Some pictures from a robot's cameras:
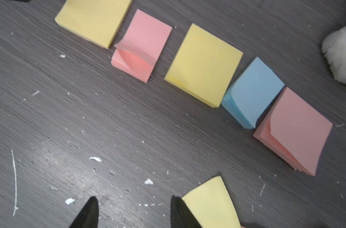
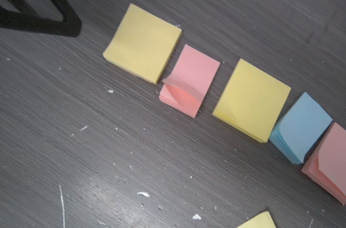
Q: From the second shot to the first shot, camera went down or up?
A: Down.
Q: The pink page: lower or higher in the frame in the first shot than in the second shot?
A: Higher.
